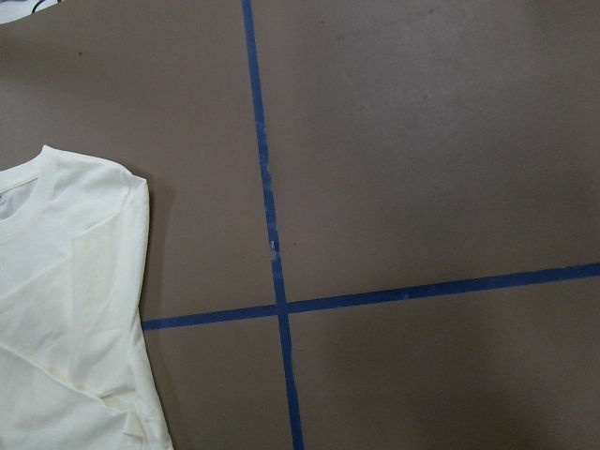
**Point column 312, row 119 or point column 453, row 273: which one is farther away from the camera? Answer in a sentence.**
That would be point column 312, row 119.

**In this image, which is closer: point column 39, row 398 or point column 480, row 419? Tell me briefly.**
Going with point column 480, row 419.

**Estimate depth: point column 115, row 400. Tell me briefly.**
Roughly 0.435 m from the viewpoint.

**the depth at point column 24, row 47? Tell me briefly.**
0.539 m or so.

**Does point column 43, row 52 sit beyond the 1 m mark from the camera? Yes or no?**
no

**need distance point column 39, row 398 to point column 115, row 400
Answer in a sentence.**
My estimate is 0.099 m.

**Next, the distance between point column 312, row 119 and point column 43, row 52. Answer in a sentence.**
The distance is about 0.364 m.

